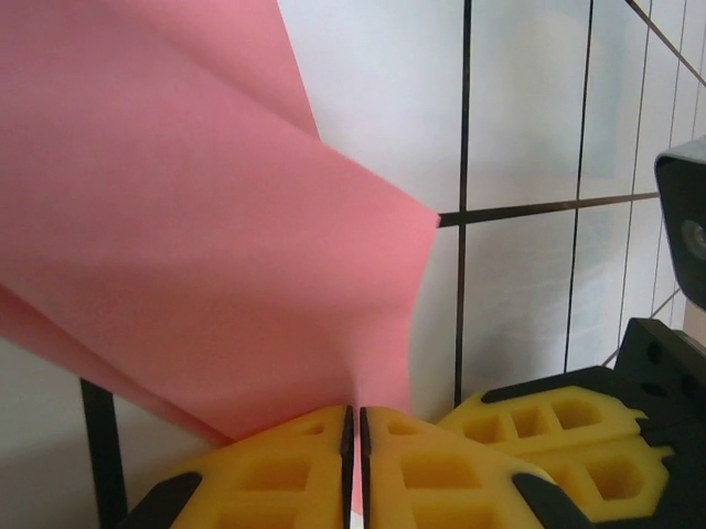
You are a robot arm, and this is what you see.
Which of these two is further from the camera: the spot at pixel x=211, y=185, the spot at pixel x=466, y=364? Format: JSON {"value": "spot at pixel x=466, y=364"}
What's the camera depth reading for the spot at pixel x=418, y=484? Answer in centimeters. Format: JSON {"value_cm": 7.2}
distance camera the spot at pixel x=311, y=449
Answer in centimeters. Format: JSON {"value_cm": 7.2}
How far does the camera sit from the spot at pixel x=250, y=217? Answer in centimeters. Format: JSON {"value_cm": 6.6}
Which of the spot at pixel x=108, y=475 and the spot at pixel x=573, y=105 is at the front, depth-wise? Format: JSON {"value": "spot at pixel x=108, y=475"}
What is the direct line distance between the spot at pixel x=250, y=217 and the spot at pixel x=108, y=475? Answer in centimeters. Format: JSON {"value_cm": 4.5}
